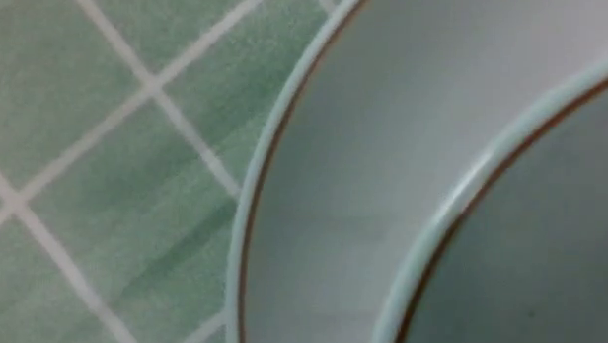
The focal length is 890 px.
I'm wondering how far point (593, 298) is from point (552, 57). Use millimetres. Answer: About 47 mm.
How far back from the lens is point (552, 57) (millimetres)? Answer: About 171 mm.
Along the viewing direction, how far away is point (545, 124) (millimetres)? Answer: About 167 mm.
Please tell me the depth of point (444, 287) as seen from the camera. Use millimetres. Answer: About 168 mm.
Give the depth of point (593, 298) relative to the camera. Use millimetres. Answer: About 167 mm.
